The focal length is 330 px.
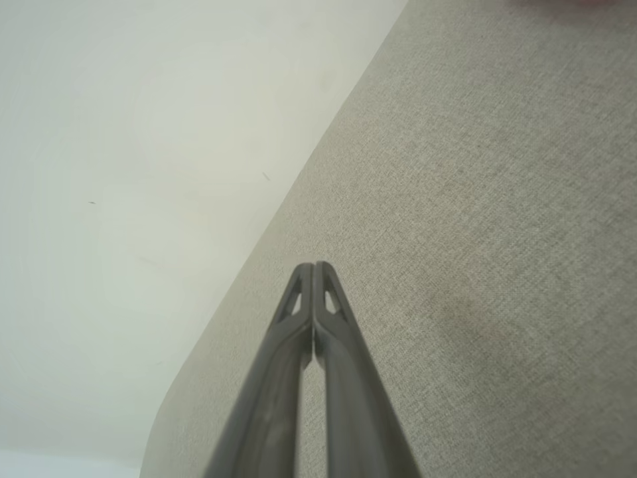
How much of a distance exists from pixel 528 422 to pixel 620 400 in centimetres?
3.1

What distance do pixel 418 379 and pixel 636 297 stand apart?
0.309ft

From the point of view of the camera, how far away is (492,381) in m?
0.130

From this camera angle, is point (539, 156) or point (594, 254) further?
point (539, 156)

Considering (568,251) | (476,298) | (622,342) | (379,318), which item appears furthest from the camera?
(379,318)

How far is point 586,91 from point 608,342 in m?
0.117

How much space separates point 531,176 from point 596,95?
44mm

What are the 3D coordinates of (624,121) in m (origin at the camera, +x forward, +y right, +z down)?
(0.131, 0.127, -0.049)

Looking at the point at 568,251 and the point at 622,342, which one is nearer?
the point at 622,342

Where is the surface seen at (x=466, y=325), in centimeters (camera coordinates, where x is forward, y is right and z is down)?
(15.0, 7.0, 4.1)

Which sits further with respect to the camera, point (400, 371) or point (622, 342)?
point (400, 371)

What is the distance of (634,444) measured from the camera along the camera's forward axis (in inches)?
3.50

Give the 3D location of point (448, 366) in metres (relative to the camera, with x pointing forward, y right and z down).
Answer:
(0.148, 0.061, 0.060)

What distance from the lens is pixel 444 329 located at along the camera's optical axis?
0.518ft

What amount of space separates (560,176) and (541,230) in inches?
1.06

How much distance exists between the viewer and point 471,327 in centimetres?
14.8

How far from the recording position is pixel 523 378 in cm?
12.1

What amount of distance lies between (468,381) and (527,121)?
13.6cm

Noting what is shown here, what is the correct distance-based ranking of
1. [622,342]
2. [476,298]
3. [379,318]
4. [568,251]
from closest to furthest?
[622,342] < [568,251] < [476,298] < [379,318]

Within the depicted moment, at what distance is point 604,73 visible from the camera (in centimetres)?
14.6

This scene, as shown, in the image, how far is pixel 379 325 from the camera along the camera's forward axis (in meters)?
0.192

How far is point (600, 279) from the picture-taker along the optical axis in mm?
115

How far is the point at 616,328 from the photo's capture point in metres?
0.105
